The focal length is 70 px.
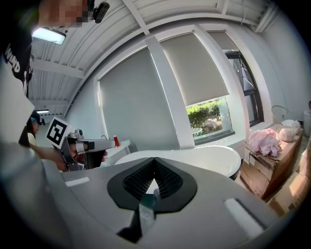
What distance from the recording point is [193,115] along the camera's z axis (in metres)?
1.169

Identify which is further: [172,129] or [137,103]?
[137,103]

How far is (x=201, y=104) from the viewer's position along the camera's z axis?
1105 mm

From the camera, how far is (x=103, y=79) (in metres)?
1.512

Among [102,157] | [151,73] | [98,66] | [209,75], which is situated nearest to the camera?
[102,157]

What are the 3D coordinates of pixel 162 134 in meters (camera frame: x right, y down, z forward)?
(0.115, 0.201, 1.169)

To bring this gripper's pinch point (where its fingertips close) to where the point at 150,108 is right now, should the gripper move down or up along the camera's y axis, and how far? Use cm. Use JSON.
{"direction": "up", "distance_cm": 27.6}

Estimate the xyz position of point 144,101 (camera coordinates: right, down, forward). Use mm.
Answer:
(-196, -356, 1218)

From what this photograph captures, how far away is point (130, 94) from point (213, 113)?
5.050 ft

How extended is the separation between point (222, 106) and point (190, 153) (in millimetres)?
980

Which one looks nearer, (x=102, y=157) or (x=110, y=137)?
(x=102, y=157)

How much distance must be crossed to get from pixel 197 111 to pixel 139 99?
1.036m

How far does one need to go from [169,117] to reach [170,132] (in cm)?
23.1

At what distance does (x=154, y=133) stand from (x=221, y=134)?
1.185 metres

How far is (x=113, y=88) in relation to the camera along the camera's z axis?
4.647 ft

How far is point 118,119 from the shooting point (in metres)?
1.433

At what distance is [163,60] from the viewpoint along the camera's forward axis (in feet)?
3.006

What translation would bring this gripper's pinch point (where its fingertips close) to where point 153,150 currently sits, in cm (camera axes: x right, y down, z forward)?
(-2.6, 37.9, 93.7)

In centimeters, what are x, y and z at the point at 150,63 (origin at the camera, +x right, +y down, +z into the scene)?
(-10.2, -107.1, 112.0)

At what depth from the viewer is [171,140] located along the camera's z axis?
113.5 centimetres

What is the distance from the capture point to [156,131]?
3.915ft

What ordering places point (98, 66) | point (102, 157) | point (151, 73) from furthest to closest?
point (98, 66) → point (151, 73) → point (102, 157)

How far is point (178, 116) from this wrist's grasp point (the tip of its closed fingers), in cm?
87.9

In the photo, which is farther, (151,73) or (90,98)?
(90,98)

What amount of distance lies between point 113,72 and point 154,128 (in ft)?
5.298

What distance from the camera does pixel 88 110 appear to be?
159.8 cm

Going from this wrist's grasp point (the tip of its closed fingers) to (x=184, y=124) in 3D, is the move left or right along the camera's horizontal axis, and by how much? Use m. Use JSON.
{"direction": "right", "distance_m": 0.375}
